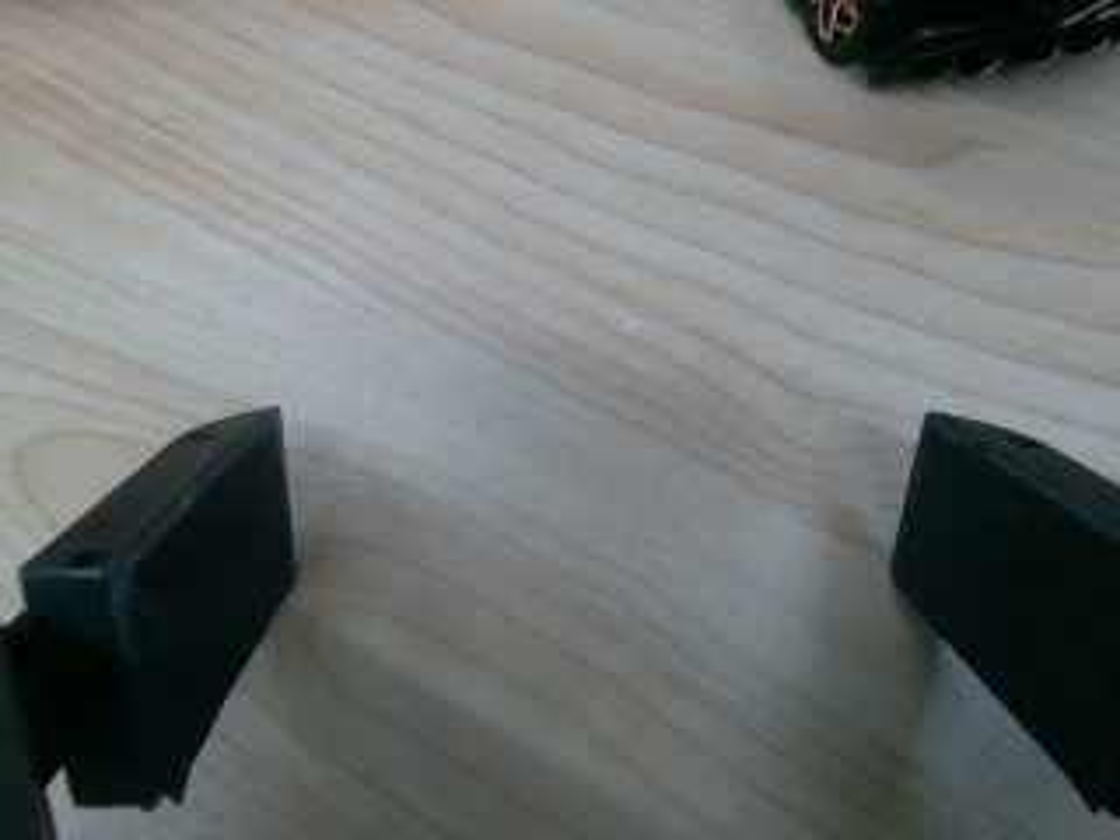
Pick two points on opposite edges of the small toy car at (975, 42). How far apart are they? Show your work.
Real size ≈ 5.2 cm
Edges: (813, 42), (1111, 42)
Apparent size = 1111 - 813 = 298 px
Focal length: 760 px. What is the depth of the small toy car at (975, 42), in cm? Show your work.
Depth = focal length * real size / apparent size = 760 * 5.2 / 298 = 13.3 cm
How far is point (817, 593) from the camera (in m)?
0.100
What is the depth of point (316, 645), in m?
0.097
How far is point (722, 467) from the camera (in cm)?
10.8
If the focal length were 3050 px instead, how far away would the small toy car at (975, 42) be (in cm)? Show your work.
Depth = focal length * real size / apparent size = 3050 * 5.2 / 298 = 53.2 cm
